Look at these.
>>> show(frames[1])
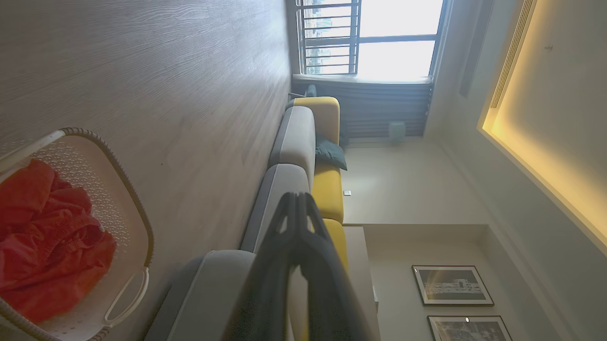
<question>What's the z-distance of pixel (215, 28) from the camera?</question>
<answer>1.13 m</answer>
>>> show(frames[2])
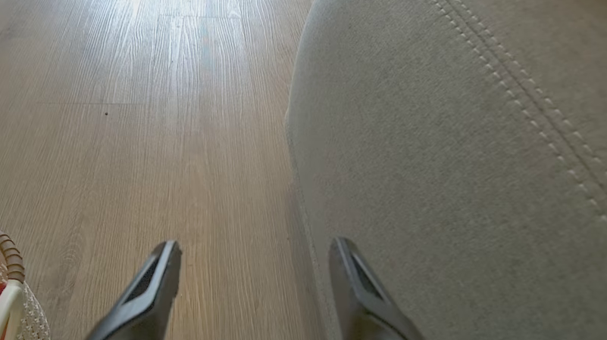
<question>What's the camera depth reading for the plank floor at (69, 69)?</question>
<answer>0.62 m</answer>
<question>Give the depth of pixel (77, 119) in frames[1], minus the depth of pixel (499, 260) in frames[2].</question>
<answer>0.34 m</answer>
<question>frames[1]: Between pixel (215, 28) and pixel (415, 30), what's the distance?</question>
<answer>3.56 m</answer>
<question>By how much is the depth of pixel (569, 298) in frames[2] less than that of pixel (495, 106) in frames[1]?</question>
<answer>2.97 m</answer>
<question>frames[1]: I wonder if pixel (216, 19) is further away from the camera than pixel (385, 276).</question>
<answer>nope</answer>
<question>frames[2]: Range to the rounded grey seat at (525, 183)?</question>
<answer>0.16 m</answer>
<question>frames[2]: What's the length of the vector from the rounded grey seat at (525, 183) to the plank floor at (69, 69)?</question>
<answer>0.71 m</answer>
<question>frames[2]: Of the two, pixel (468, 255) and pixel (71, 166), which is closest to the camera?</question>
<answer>pixel (468, 255)</answer>
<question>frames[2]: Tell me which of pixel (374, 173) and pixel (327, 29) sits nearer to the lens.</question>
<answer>pixel (374, 173)</answer>
